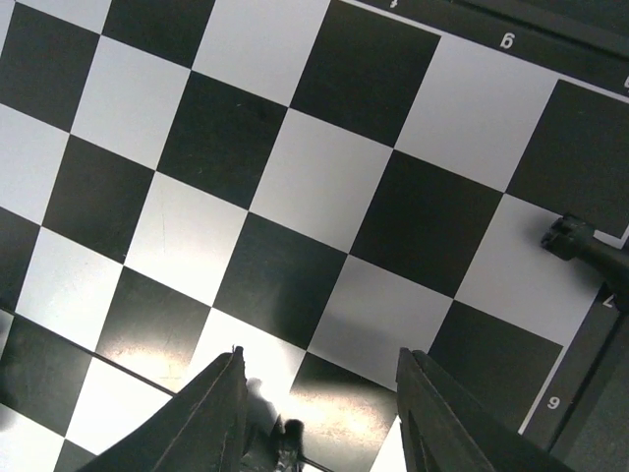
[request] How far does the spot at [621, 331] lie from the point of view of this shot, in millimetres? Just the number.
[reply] 100
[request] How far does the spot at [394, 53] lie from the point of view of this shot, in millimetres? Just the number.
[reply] 103
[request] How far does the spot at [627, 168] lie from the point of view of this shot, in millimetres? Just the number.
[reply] 97
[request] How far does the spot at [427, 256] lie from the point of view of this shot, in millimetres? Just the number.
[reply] 106
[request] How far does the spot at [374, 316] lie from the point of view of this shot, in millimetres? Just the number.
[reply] 109
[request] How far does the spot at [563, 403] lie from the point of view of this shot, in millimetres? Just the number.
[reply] 104
